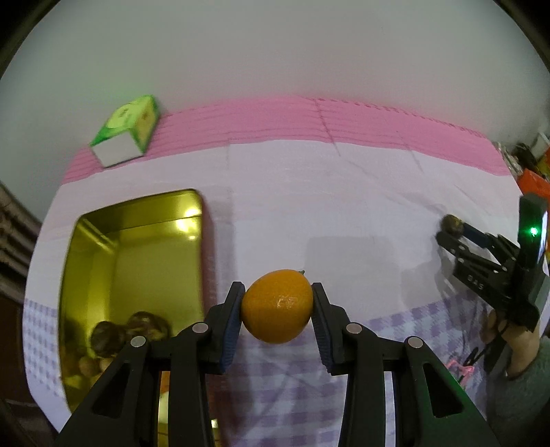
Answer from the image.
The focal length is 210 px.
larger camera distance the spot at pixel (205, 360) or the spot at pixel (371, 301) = spot at pixel (371, 301)
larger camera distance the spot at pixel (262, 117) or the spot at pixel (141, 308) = spot at pixel (262, 117)
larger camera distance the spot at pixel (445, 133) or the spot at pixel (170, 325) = spot at pixel (445, 133)
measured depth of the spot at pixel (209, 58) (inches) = 10.2
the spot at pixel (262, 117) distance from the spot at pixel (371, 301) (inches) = 12.3
